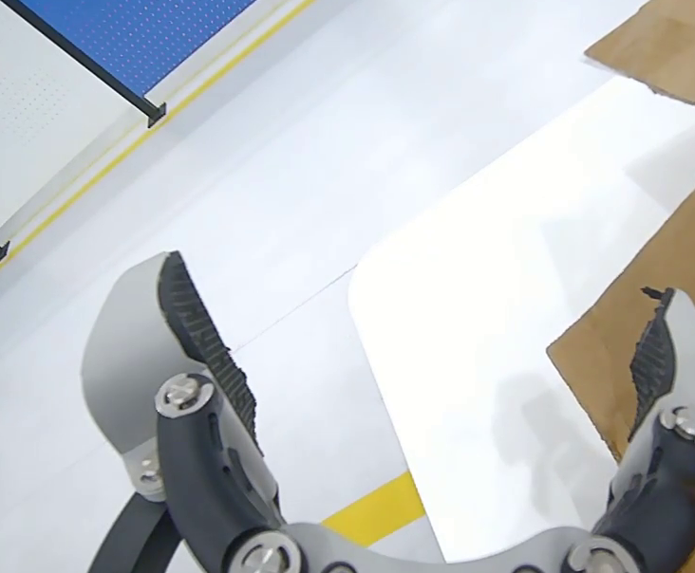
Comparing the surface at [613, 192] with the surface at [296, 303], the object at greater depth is the surface at [296, 303].
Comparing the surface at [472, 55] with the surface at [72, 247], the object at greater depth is the surface at [72, 247].
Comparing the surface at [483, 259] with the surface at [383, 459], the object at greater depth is the surface at [383, 459].
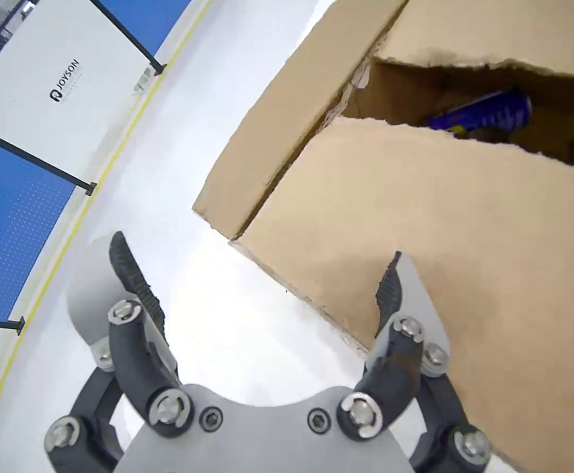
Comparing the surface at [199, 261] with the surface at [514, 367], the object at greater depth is the surface at [199, 261].
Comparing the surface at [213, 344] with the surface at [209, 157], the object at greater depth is the surface at [209, 157].
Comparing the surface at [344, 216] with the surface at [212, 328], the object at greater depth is the surface at [212, 328].
